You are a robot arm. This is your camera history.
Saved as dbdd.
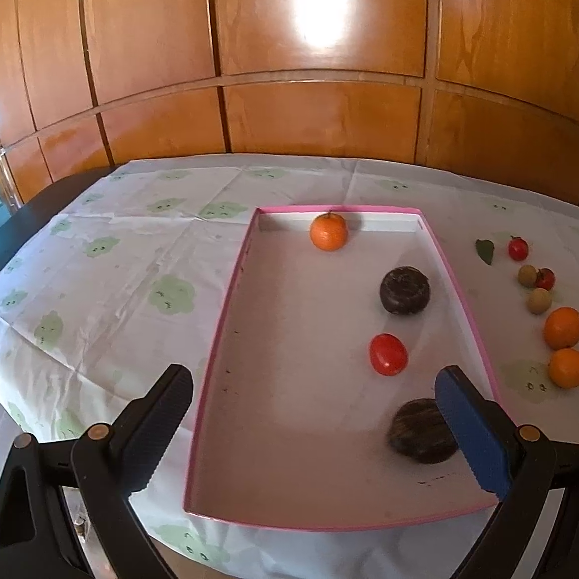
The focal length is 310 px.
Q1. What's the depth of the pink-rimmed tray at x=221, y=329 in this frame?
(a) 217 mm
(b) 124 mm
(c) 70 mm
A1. (a) 217 mm

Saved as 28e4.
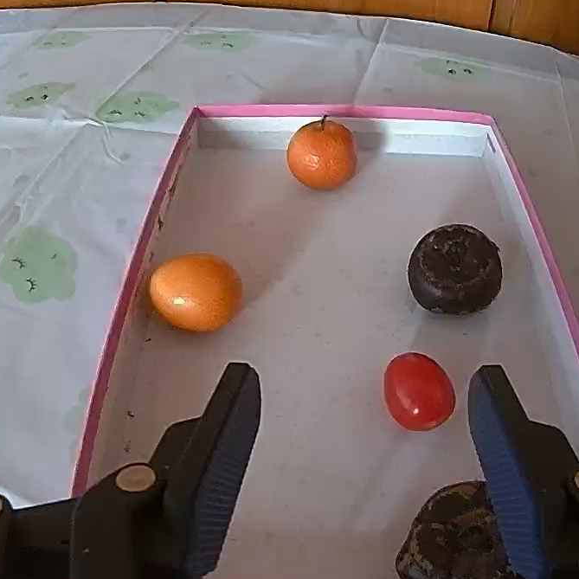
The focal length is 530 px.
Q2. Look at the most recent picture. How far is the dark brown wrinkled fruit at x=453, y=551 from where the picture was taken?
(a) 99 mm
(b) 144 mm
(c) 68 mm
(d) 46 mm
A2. (b) 144 mm

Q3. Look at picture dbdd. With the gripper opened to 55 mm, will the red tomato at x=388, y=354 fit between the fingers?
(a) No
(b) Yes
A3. (b) Yes

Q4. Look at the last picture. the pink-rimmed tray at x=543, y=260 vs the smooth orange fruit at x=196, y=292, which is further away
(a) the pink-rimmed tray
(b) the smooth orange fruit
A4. (a) the pink-rimmed tray

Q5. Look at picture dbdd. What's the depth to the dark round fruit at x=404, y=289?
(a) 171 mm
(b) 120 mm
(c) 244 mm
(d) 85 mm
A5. (c) 244 mm

